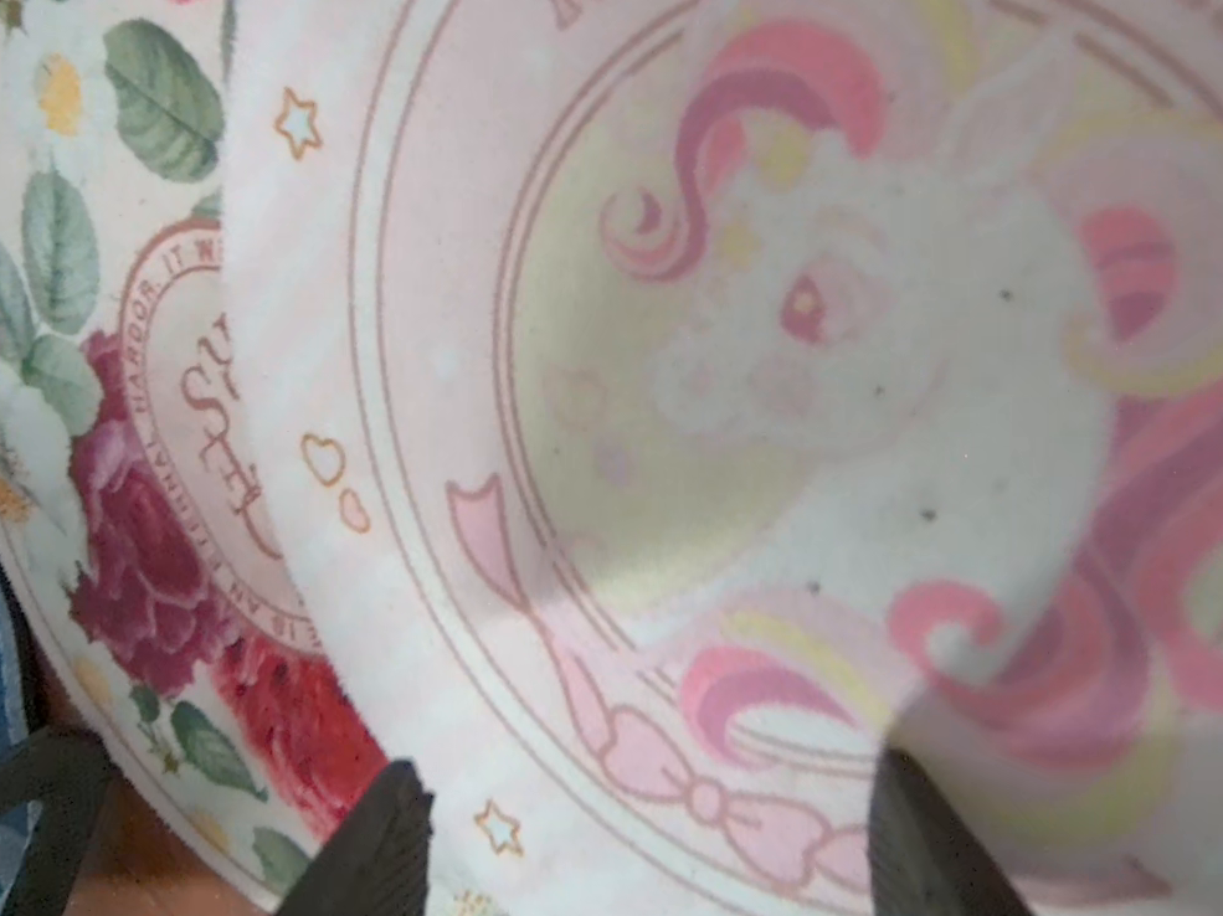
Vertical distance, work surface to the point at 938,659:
0 centimetres
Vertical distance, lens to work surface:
9 centimetres
